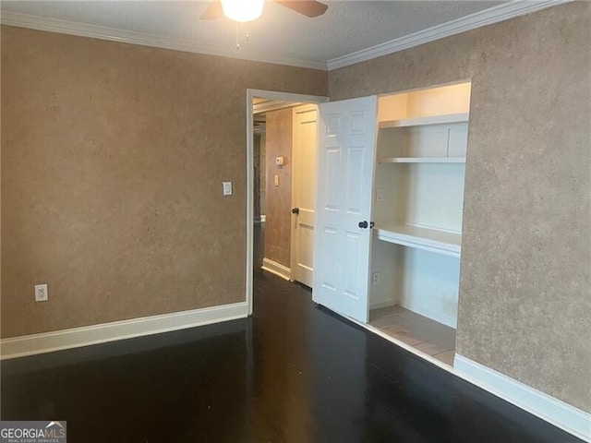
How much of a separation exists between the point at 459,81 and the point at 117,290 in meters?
3.19

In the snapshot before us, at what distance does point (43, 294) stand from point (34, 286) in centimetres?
9

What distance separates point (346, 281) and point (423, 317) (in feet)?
2.83

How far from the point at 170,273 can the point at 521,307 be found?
2.79 metres

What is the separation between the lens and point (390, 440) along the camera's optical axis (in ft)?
7.53

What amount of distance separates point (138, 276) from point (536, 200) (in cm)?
309

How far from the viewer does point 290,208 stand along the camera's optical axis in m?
5.38

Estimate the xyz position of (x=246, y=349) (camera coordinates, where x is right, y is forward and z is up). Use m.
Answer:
(-0.40, 3.38, -1.05)

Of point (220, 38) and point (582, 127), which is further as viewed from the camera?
point (220, 38)

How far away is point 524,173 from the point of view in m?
2.58

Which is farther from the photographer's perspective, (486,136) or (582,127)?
(486,136)

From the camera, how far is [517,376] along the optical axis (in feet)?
8.85

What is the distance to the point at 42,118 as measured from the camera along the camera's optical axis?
3.09m

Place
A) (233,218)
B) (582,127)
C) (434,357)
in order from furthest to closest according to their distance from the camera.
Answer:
1. (233,218)
2. (434,357)
3. (582,127)

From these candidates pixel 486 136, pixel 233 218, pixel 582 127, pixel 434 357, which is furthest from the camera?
pixel 233 218

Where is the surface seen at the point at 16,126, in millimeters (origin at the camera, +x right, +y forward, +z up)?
(-2029, 3002, 688)

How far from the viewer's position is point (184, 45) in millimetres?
3496

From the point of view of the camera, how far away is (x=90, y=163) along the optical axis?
328cm

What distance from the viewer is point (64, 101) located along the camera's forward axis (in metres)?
3.14

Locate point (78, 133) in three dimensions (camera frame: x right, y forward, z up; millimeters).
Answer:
(-1692, 3215, 686)

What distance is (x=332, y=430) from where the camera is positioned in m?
2.37

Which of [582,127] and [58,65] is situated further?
[58,65]

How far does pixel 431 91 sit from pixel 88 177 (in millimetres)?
3116
